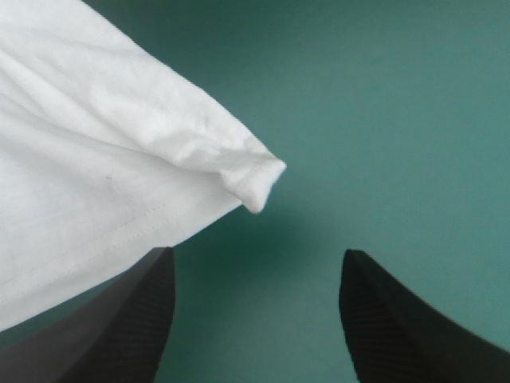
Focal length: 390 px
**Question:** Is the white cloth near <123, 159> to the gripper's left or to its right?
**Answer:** Left

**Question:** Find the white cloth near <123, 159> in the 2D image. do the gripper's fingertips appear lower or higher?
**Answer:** Lower

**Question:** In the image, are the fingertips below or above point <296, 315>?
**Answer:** Above

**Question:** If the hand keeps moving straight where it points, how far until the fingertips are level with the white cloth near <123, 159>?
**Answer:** 6.2 centimetres

